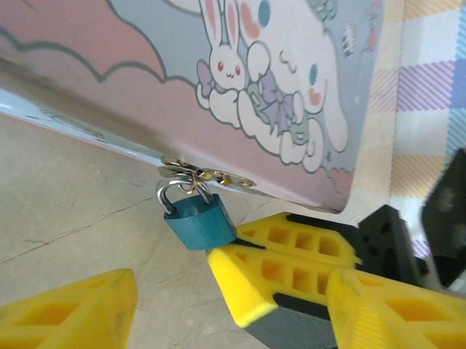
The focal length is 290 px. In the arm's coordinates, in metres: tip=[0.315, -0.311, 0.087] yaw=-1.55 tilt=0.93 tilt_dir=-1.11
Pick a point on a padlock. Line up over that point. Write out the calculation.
Padlock: pixel (199, 219)
Spot straight below the gripper: (120, 240)
Error right in the image ≈ 0.011 m
Error up in the image ≈ 0.015 m
Image right, in the arm's axes = (cos(yaw), sin(yaw)) = (cos(-1.55), sin(-1.55)) = (0.021, -1.000)
Image up, in the arm's axes = (-sin(yaw), cos(yaw)) = (1.000, 0.021)
Move = error right × image right + error up × image up = 0.011 × (0.021, -1.000) + 0.015 × (1.000, 0.021) = (0.015, -0.011) m
Target = tip + move = (0.315, -0.311) + (0.015, -0.011) = (0.330, -0.322) m
Length of the move = √(0.015² + (-0.011)²) = 0.019 m
Lined up before the move (within 0.02 m)? 0.019 < 0.02, so yes
